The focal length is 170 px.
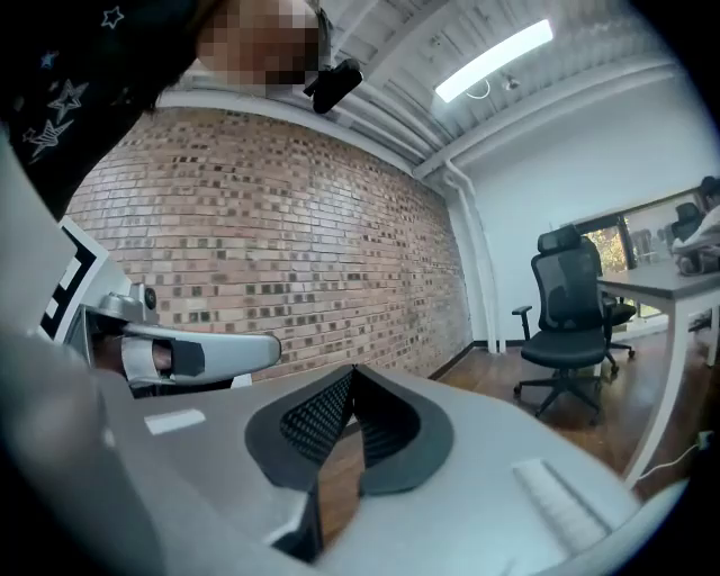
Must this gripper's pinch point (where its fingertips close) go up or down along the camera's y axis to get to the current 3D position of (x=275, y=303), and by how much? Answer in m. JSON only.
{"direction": "down", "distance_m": 0.052}

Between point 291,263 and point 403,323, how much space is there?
912 mm

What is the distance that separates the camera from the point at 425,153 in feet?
5.399

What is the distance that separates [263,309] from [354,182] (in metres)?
1.143

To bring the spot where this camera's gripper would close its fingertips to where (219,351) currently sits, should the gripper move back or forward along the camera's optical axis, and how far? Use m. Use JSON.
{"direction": "back", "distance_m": 0.023}

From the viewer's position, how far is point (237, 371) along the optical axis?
0.092m

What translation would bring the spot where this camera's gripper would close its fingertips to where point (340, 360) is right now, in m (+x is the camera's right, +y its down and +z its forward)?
(-0.095, 0.401, 0.823)

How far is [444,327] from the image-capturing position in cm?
162.0

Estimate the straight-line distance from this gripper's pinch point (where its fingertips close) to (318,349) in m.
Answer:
0.852

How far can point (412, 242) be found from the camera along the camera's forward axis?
1.542 m

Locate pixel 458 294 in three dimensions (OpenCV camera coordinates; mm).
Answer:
(1243, 150, 1927)

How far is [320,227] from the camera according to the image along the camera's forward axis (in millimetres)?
1010

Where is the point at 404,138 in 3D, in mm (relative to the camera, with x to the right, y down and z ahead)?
(505, -1557, 1494)

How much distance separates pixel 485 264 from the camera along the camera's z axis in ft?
5.666

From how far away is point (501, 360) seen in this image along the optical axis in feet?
4.522

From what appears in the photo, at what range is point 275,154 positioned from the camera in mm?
899

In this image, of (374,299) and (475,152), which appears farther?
(475,152)

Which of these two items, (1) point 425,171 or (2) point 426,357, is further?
(1) point 425,171

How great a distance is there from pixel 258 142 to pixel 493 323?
275.5 centimetres

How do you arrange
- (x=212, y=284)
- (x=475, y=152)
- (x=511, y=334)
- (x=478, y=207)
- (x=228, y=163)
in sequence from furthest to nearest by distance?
(x=478, y=207) > (x=511, y=334) > (x=475, y=152) > (x=228, y=163) > (x=212, y=284)

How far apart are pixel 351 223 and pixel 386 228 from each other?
346 millimetres

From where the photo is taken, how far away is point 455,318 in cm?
178.2

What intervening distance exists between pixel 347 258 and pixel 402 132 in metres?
1.451

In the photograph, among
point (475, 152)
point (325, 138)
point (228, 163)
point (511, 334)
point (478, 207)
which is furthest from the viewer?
point (478, 207)

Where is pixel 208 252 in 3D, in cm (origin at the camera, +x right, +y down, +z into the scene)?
(-70.0, -13.8, 64.2)

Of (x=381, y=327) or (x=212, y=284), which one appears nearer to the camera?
(x=212, y=284)

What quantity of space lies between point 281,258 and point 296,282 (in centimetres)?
15.2
